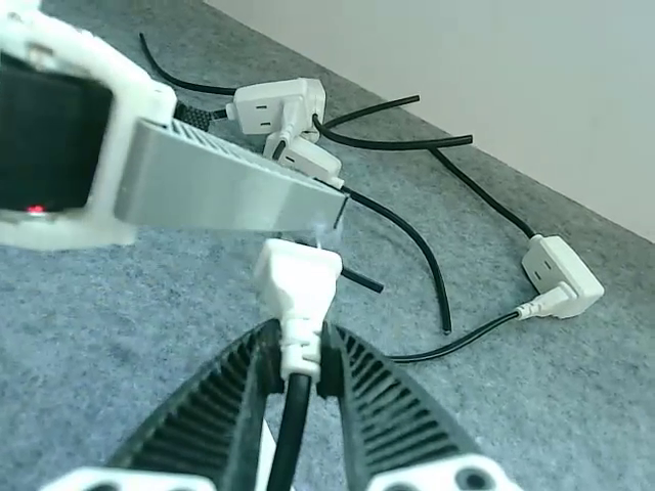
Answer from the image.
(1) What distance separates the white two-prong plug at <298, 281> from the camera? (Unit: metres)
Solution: Approx. 0.133 m
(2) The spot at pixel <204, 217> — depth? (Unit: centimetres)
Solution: Approx. 11.3 cm
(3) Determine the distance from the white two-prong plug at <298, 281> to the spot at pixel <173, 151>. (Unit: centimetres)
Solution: Approx. 5.1 cm
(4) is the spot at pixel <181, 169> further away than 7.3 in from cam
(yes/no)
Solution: No
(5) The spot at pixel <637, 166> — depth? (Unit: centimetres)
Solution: Approx. 37.5 cm
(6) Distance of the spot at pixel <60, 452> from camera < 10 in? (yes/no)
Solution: Yes
